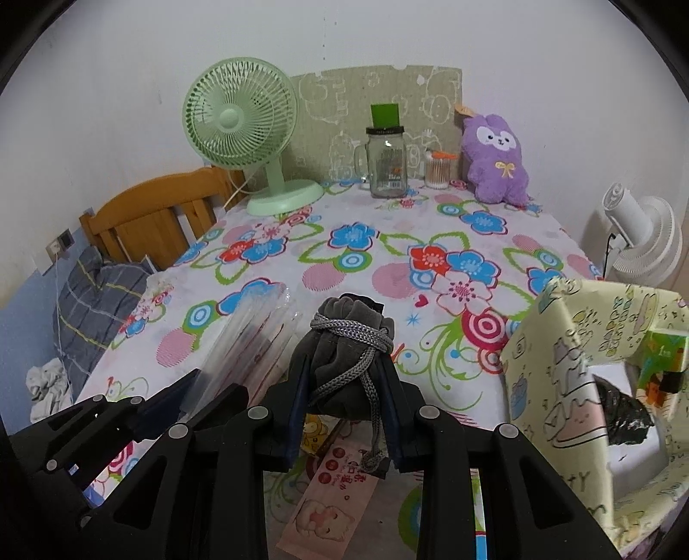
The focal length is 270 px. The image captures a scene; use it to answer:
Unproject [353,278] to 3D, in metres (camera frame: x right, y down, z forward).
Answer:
(0.014, -0.019, 0.312)

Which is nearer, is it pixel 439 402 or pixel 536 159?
pixel 439 402

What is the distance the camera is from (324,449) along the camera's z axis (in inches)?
6.39

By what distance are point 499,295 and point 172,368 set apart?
1.206 feet

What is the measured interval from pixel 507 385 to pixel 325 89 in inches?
25.24

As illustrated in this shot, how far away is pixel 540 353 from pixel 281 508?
19.4 cm

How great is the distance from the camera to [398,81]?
43.5cm

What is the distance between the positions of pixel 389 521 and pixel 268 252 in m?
0.370

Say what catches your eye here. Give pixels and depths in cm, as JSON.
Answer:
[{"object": "grey pouch", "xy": [344, 344], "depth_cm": 11.4}]

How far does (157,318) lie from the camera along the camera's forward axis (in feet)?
1.000

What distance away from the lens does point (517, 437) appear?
2.33 inches

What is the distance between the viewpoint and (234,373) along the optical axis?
0.134 m

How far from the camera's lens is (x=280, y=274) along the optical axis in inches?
13.34

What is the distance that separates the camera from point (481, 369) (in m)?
0.197

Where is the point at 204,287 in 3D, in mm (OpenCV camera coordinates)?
(-197, -11, 343)

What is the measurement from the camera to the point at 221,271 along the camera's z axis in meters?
0.370

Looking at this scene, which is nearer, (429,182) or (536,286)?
(536,286)

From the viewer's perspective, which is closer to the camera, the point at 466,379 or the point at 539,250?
the point at 466,379
